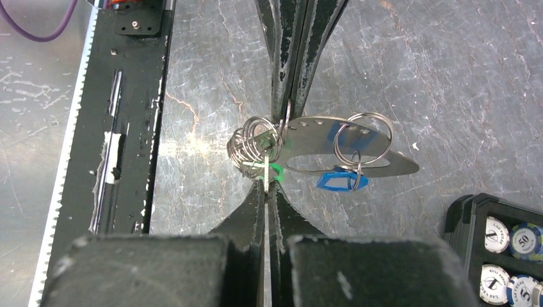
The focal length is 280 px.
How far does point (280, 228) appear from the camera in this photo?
0.276 ft

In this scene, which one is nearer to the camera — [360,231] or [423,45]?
[360,231]

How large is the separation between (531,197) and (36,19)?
0.76 meters

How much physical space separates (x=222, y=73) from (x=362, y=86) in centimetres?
20.4

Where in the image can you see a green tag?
(278, 171)

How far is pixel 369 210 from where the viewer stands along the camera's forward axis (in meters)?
0.35

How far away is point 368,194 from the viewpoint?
357 mm

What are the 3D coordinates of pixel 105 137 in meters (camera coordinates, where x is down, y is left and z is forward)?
(-0.024, 0.227, 0.381)

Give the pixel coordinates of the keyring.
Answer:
[273, 153]

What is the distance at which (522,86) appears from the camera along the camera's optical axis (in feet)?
1.28

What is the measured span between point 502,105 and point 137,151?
51.1 centimetres

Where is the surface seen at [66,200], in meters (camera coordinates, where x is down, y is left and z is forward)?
(0.061, 0.269, 0.361)

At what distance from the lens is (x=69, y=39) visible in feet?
1.39

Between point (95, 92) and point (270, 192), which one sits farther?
point (95, 92)

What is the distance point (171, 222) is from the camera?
35.5cm

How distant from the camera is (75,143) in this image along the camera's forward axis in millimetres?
381

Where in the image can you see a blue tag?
(342,180)

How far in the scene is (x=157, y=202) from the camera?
14.22 inches

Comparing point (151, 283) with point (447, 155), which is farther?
point (447, 155)

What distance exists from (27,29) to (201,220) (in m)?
0.41
